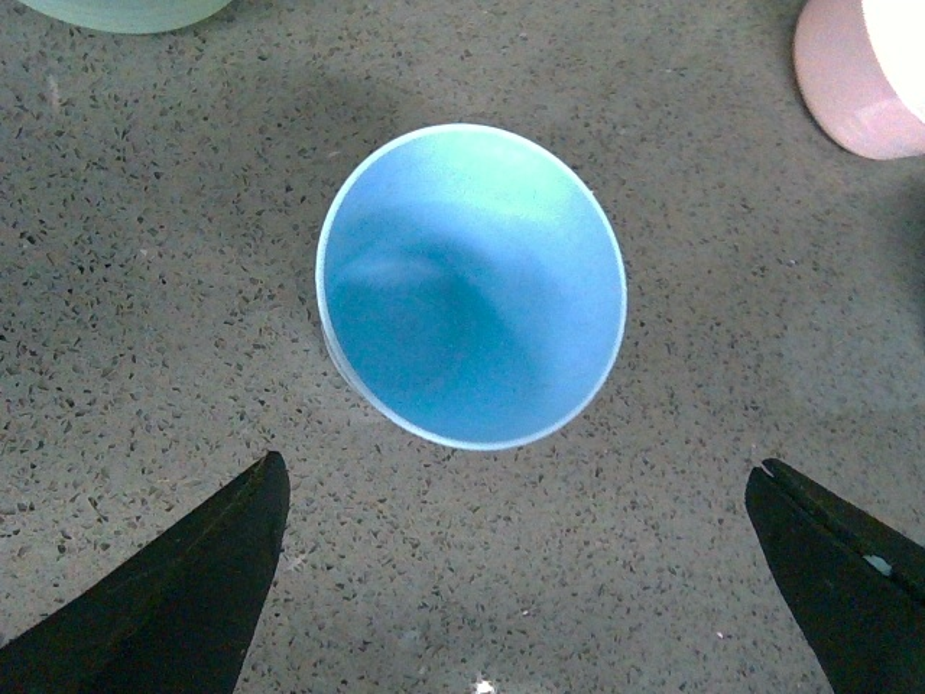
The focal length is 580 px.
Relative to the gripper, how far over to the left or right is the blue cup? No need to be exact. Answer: left 6 mm
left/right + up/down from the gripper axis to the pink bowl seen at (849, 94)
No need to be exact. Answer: right 180 mm, then up 40 mm
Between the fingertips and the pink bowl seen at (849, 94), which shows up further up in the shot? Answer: the pink bowl seen at (849, 94)
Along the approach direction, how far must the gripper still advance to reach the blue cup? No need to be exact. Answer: 114 mm
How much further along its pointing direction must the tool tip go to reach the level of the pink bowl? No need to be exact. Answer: 227 mm
